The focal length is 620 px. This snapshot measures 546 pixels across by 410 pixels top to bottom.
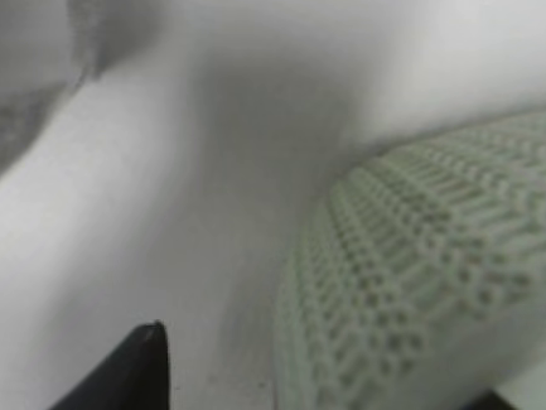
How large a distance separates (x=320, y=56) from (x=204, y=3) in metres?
0.03

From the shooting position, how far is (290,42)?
5.39 inches

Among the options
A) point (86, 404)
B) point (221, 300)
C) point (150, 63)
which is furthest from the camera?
point (221, 300)

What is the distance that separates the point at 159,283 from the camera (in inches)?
5.93

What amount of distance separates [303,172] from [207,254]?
0.03m

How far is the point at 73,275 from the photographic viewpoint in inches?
5.78

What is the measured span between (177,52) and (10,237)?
57 millimetres

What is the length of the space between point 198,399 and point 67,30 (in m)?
0.10

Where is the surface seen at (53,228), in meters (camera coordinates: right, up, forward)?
(-0.050, -0.006, 0.143)

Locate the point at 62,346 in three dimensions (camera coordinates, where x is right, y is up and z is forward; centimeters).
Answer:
(-5.2, -3.5, 15.3)

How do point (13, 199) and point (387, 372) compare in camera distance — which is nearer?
point (387, 372)

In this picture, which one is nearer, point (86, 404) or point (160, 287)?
point (86, 404)

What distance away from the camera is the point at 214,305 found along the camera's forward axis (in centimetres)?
15.5

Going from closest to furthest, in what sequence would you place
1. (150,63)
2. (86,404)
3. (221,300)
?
1. (86,404)
2. (150,63)
3. (221,300)

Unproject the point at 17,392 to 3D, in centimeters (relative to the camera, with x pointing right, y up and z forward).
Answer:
(-6.4, -4.7, 15.6)

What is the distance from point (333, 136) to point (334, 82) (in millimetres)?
13

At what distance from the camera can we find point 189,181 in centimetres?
14.4

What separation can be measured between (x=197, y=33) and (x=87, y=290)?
6.6 centimetres

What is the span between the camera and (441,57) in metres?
0.14

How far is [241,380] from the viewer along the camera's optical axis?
163 mm

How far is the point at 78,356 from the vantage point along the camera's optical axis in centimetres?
15.4

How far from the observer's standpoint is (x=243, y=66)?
137mm

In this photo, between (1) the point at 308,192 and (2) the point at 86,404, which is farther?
(1) the point at 308,192
